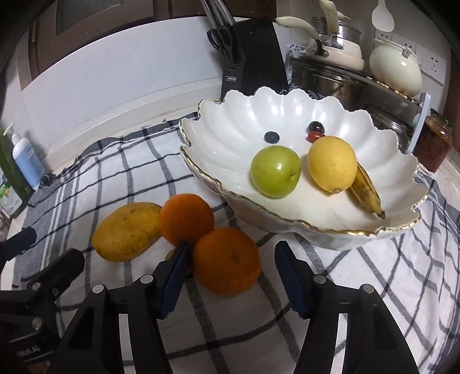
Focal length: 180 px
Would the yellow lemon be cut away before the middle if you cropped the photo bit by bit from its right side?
yes

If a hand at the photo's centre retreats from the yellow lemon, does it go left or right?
left

